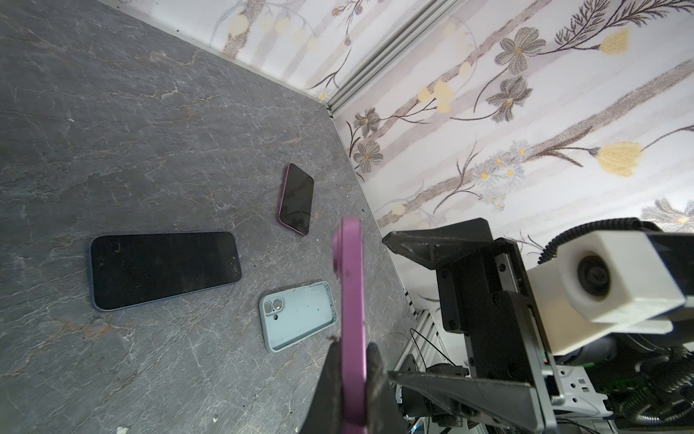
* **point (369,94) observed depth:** 0.817 meters.
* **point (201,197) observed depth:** 0.346 meters.
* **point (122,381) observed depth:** 0.221 meters.
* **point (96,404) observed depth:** 0.205 meters.
